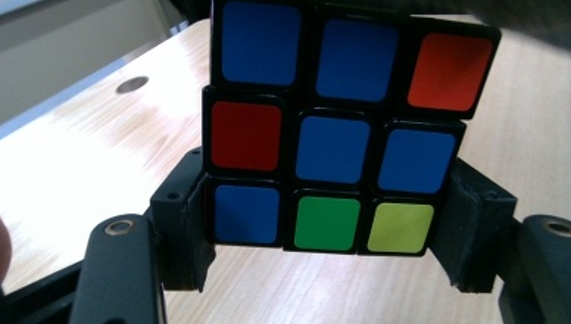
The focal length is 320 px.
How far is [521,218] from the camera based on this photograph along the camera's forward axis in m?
0.187

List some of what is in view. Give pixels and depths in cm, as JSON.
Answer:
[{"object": "wooden table", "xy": [81, 153], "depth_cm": 34.1}]

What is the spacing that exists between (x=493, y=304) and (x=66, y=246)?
0.283 metres

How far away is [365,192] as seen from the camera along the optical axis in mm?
82

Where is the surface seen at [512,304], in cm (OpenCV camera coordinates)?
(4.8, 3.0, 6.7)

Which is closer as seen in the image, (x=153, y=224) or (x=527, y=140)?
(x=153, y=224)

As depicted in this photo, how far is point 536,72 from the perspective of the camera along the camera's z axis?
0.959 ft

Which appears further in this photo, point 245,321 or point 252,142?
point 245,321

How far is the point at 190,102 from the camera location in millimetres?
381

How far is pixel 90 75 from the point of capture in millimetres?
1493

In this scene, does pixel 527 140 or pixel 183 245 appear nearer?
pixel 183 245

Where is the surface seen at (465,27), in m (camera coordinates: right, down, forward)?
(0.039, -0.029, 0.068)

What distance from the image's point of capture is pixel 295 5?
0.067 meters

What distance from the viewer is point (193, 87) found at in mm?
410

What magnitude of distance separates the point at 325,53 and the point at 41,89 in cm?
166.3

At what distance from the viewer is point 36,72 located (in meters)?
1.302

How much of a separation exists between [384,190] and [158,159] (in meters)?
0.266

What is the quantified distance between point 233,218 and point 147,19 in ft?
6.308
